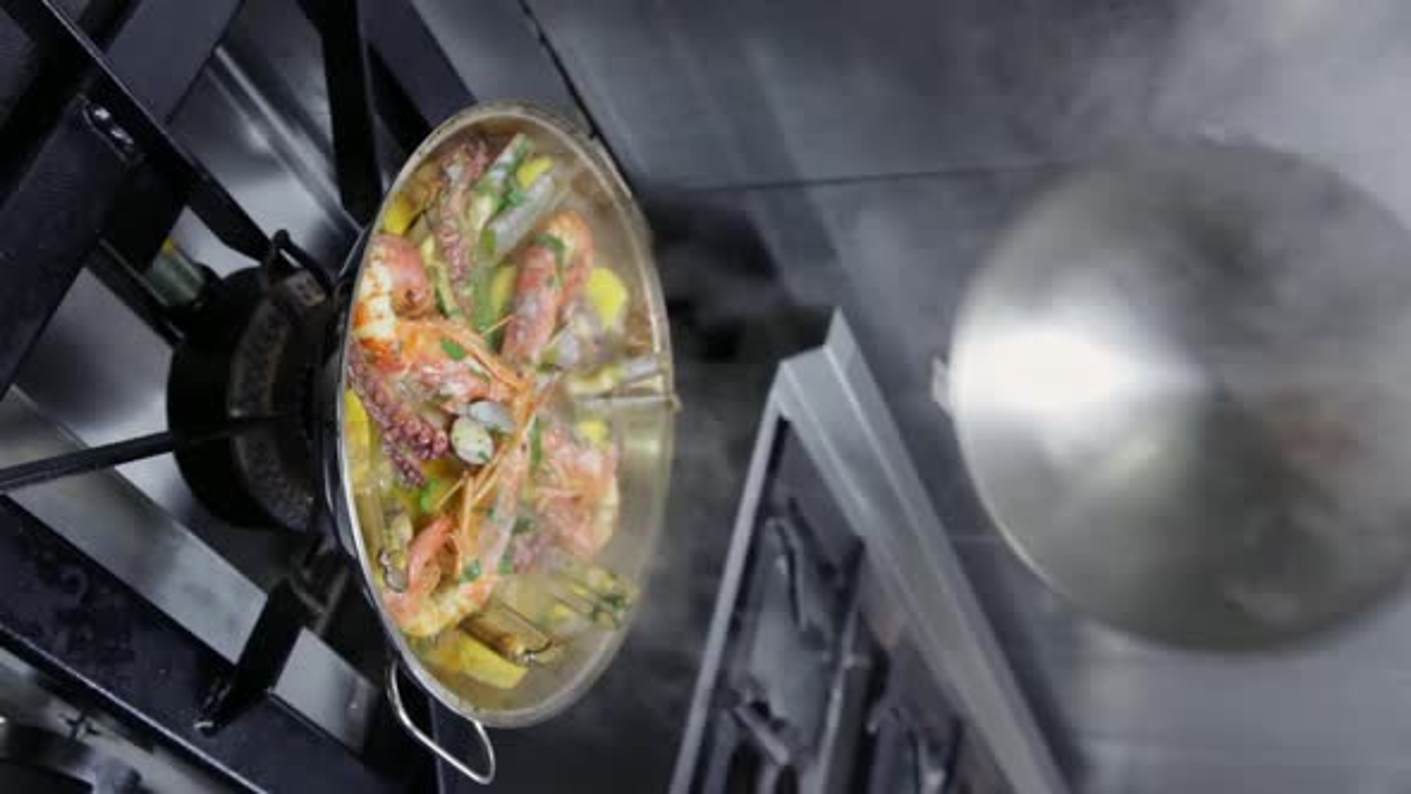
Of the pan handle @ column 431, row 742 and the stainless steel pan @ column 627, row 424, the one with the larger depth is the stainless steel pan.
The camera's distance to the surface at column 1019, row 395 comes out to 103.9cm.
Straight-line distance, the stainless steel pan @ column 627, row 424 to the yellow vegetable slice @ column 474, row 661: 19.0cm.
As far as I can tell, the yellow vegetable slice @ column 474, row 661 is 103.6cm from the camera.
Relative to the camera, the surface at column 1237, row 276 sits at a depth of 104.6cm.
